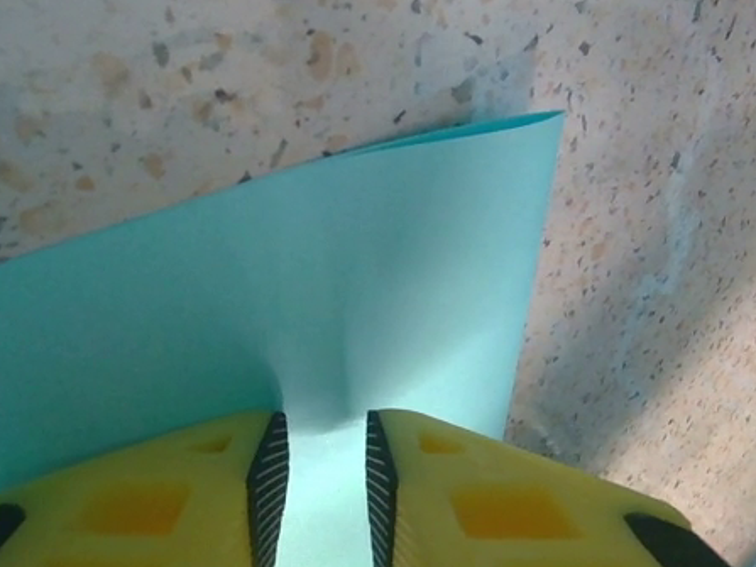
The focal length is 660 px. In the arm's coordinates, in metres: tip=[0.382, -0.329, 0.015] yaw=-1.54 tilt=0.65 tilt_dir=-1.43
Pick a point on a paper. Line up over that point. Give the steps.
Paper: at (281, 281)
Going straight down, the gripper lands at: (311, 427)
Gap right in the image ≈ -0.005 m
Gap up in the image ≈ 0.026 m
Image right, in the arm's axes = (cos(yaw), sin(yaw)) = (cos(-1.54), sin(-1.54)) = (0.031, -1.000)
Image up, in the arm's axes = (-sin(yaw), cos(yaw)) = (1.000, 0.031)
Move = gap right × image right + gap up × image up = -0.005 × (0.031, -1.000) + 0.026 × (1.000, 0.031) = (0.026, 0.006) m
New position = tip + move = (0.382, -0.329) + (0.026, 0.006) = (0.408, -0.323) m
Length of the move = √(0.026² + 0.006²) = 0.027 m
Lined up before the move (within 0.02 m)? 0.027 ≥ 0.02, so no
